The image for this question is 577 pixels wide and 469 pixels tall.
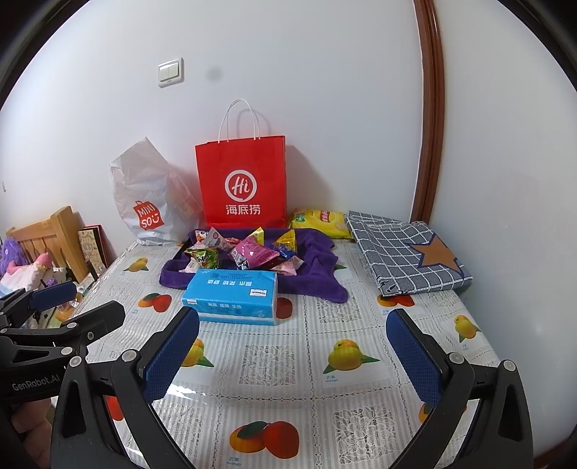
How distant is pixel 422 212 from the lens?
0.661 m

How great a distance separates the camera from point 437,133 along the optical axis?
51.3 centimetres

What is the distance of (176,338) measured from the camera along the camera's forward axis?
0.079 metres

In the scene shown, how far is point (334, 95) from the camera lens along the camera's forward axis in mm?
520

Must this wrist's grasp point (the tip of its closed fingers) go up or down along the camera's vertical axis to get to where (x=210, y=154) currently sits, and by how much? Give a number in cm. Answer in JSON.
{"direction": "up", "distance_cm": 26.2}

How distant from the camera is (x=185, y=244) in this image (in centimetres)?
52.7

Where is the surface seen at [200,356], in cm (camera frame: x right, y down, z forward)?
(-14.1, 17.0, 29.0)

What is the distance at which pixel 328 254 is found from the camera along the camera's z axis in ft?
1.550

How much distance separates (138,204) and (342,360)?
0.616m

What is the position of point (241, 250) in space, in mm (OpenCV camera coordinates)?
(-106, 11, 456)

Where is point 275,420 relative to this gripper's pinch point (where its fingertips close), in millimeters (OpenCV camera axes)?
(-22, 178, 83)

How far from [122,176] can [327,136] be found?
1.879ft

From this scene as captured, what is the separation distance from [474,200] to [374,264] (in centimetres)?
32.8

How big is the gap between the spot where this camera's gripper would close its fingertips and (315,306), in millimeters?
275

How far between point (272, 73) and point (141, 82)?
0.433 metres

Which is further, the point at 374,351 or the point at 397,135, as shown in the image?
the point at 397,135

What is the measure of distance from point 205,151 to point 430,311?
2.020 ft

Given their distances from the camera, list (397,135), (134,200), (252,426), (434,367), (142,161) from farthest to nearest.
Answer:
1. (397,135)
2. (134,200)
3. (142,161)
4. (252,426)
5. (434,367)

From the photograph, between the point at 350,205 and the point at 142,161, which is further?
the point at 350,205

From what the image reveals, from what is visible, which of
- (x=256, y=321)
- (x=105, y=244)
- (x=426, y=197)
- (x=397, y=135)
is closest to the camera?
(x=256, y=321)

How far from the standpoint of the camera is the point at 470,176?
41.9 centimetres

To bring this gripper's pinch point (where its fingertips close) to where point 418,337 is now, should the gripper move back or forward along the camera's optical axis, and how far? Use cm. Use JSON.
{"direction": "back", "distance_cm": 4.9}

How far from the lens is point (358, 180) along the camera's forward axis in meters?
0.654

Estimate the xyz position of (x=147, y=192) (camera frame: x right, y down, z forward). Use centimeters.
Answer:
(-37.4, -13.8, 47.5)

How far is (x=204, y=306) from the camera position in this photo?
0.333m

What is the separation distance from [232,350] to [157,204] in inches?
17.00

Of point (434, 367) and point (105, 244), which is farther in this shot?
point (105, 244)
